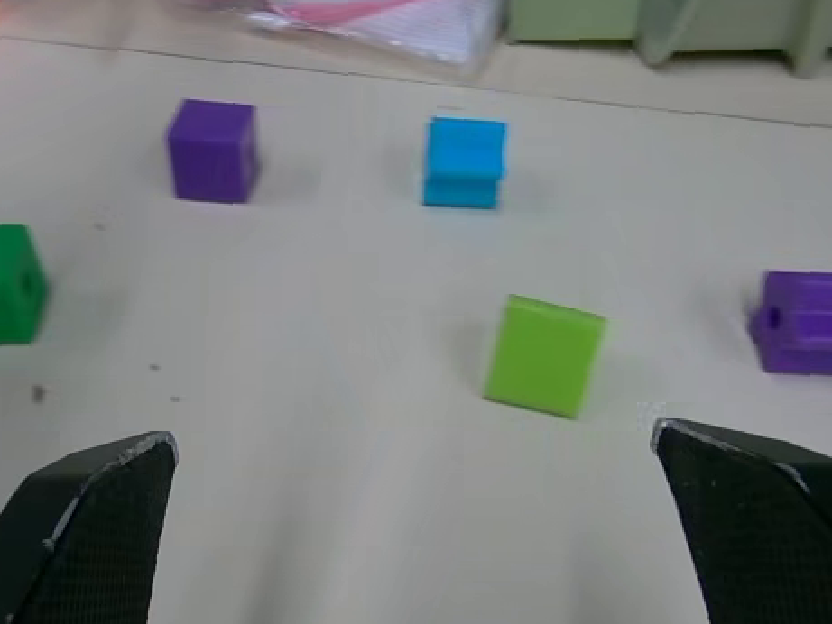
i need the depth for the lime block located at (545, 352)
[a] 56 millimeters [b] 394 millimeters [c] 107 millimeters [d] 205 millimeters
d
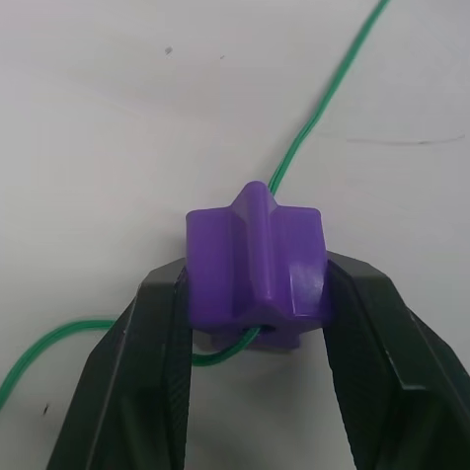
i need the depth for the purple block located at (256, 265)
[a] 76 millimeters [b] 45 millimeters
a
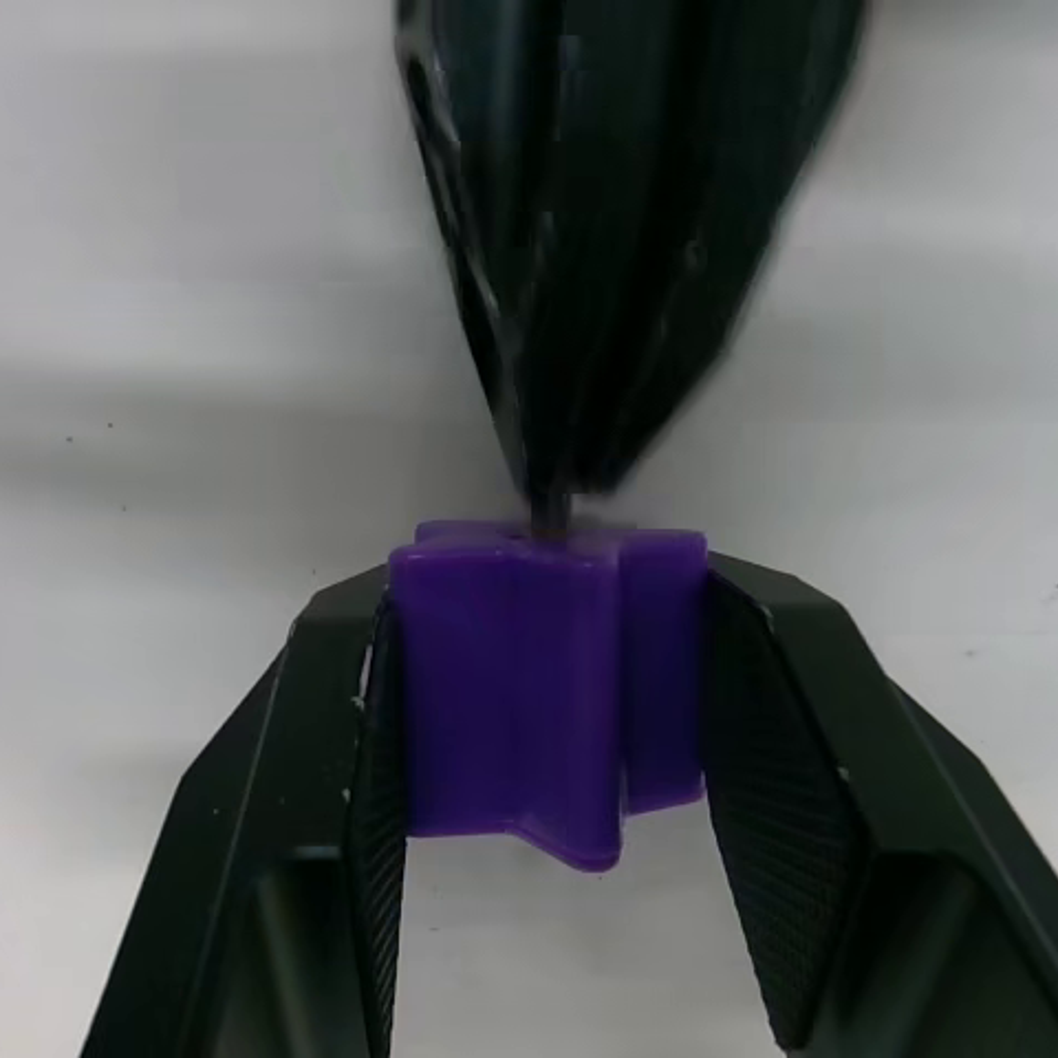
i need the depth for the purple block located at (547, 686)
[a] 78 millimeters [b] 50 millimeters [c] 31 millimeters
a
